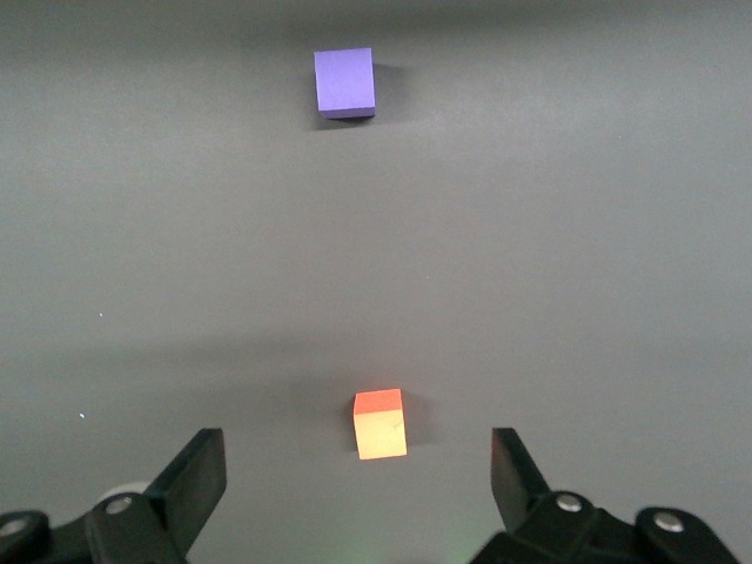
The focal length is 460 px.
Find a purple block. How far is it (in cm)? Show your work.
Pixel: (346, 81)
Endpoints: (316, 86), (374, 82)
Size in pixels = √((374 − 316)² + (86 − 82)²) = 58 px
Actual size ≈ 6.1 cm
Distance from the camera = focal length × actual size ÷ size in pixels = 460 × 6.1 ÷ 58 = 48.4 cm
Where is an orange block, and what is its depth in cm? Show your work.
Pixel: (378, 423)
Endpoints: (375, 390), (382, 457)
Size in pixels = √((382 − 375)² + (457 − 390)²) = 67 px
Actual size ≈ 8.5 cm
Distance from the camera = focal length × actual size ÷ size in pixels = 460 × 8.5 ÷ 67 = 58.4 cm
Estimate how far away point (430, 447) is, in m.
0.63
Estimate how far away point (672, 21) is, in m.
0.52
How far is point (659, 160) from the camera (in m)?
0.55
